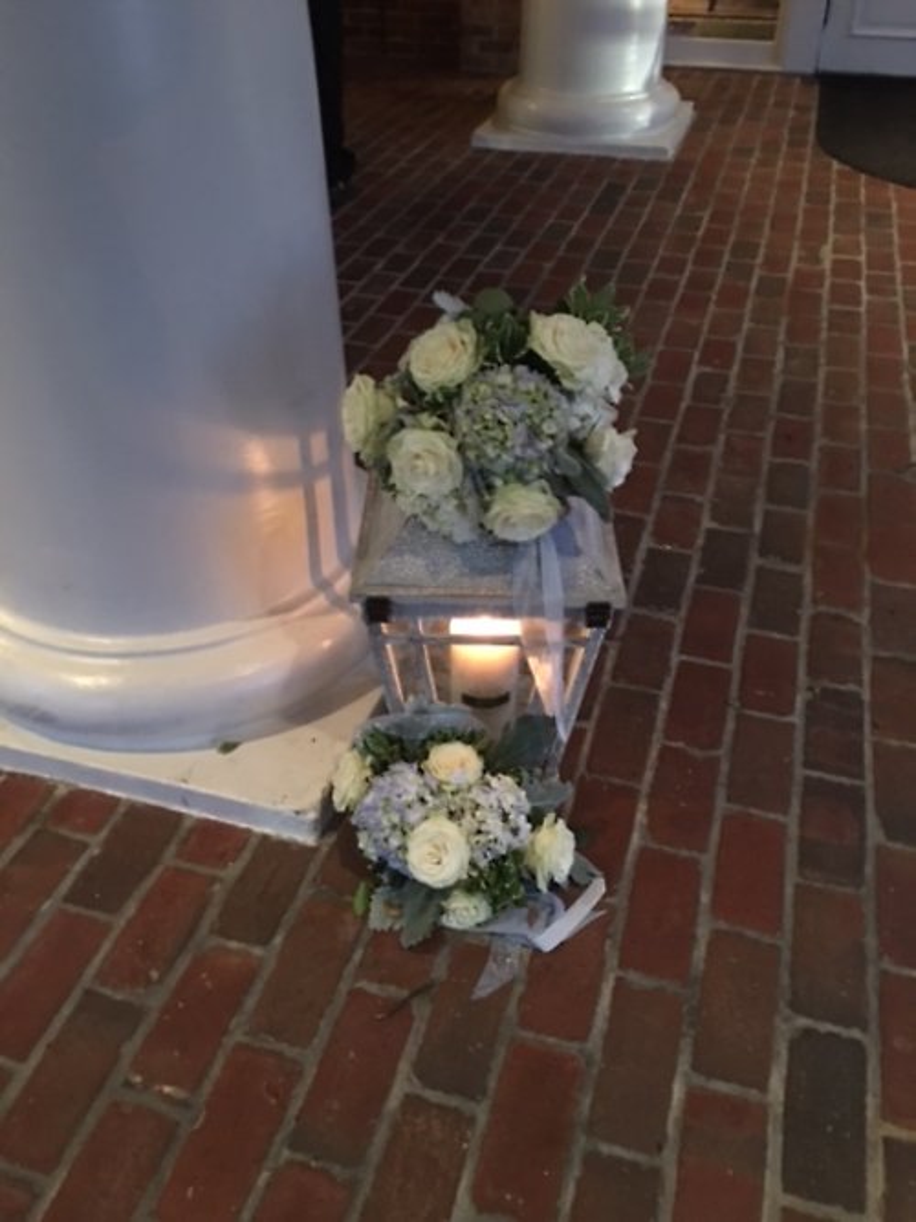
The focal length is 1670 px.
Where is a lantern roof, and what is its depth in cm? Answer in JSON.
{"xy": [471, 567], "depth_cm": 185.5}
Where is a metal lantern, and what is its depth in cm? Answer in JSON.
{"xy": [475, 616], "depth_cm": 187.2}
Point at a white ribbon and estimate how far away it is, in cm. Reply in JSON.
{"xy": [552, 603], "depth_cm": 182.6}
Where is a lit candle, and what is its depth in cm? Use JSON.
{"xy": [486, 669], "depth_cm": 200.1}
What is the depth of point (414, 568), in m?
1.85
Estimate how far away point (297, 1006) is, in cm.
190.0
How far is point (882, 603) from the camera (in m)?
2.52
